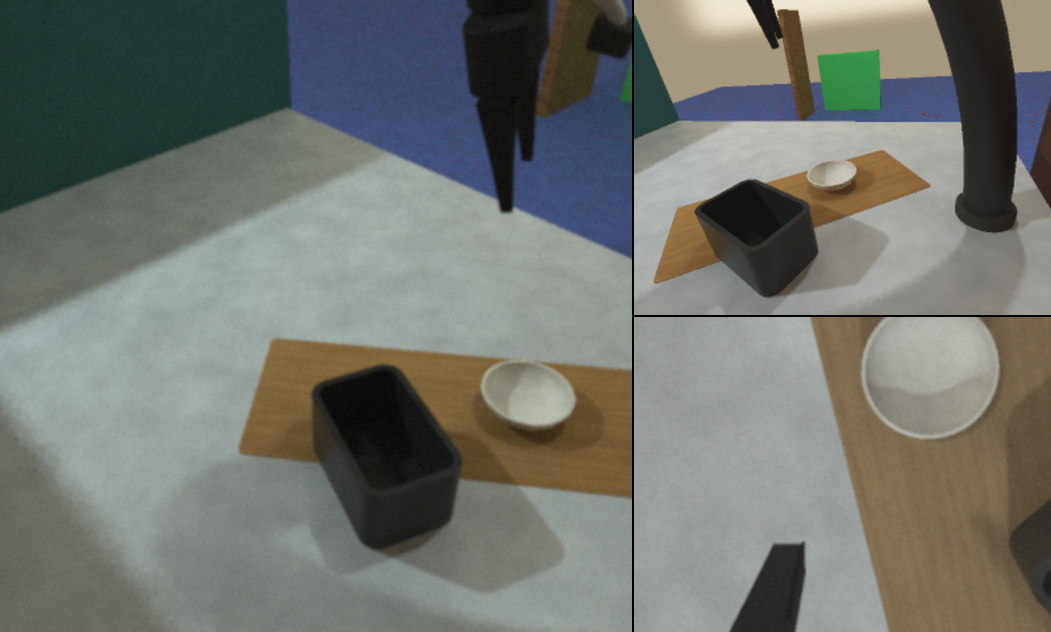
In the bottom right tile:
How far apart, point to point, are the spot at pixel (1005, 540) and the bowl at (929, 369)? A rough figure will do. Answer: 0.16 m.
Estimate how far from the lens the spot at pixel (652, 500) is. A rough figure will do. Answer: 0.46 m.
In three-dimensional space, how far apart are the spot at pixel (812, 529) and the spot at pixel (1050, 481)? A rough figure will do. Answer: 0.21 m.
